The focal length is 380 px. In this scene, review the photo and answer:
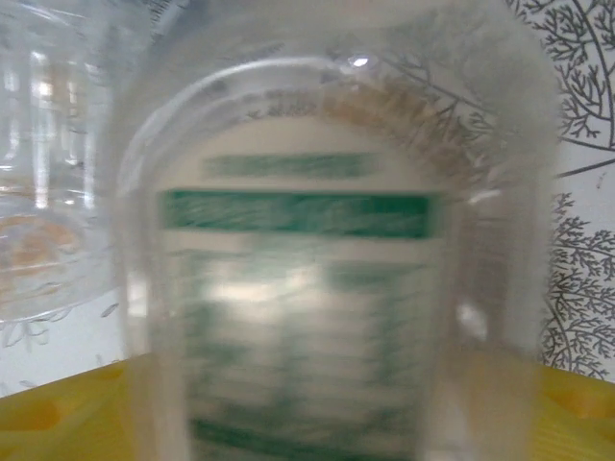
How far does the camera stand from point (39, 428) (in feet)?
0.199

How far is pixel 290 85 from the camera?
93 millimetres

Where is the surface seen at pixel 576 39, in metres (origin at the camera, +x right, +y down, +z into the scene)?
(0.054, -0.038, 0.075)

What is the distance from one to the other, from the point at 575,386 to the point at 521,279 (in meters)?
0.026

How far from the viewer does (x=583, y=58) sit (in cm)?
7.5

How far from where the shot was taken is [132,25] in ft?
0.329

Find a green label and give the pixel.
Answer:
(307, 270)

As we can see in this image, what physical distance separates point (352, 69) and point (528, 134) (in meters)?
0.042

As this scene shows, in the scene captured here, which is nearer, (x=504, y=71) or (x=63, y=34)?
(x=504, y=71)

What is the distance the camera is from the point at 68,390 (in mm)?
72

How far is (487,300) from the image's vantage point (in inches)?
3.64

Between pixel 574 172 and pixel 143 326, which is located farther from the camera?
pixel 143 326

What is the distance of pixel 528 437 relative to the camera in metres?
0.065

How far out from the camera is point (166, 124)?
10.5 centimetres

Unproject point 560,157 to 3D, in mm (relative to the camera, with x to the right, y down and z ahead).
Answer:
(54, -16, 81)

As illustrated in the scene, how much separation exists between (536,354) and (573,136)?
5.3 cm

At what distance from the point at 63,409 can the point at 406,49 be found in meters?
0.102
